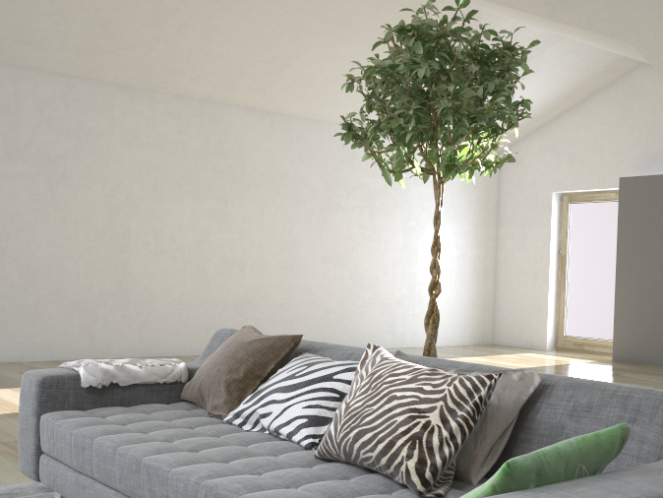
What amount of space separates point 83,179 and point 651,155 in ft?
21.6

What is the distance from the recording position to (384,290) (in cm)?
1119

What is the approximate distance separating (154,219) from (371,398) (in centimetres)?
724

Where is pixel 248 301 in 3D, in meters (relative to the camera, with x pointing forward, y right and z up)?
(9.99, -0.94, -0.60)

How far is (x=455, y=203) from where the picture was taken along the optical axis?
1197 centimetres

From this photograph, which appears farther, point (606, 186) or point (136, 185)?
point (606, 186)

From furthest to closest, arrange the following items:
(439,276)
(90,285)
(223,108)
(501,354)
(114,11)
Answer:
(501,354) > (223,108) > (90,285) > (114,11) > (439,276)

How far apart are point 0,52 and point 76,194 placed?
1.45m

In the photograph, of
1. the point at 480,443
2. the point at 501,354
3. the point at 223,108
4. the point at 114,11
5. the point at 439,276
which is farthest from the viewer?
the point at 501,354

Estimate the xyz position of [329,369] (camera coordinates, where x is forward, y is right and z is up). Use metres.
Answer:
(2.89, -0.01, -0.40)

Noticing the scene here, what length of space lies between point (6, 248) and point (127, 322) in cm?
140

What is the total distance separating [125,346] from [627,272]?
230 inches

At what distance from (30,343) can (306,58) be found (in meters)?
3.95

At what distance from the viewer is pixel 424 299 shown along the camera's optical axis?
11.6 meters

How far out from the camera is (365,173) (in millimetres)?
11013

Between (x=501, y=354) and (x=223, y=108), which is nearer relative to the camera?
(x=223, y=108)

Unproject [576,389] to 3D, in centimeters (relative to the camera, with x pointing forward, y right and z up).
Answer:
(232, 67, -38)

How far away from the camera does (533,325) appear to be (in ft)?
38.9

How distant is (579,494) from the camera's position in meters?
1.63

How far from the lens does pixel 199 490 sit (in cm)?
227

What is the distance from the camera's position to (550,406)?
7.68 feet

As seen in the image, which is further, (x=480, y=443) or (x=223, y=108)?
(x=223, y=108)

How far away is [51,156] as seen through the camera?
869 centimetres
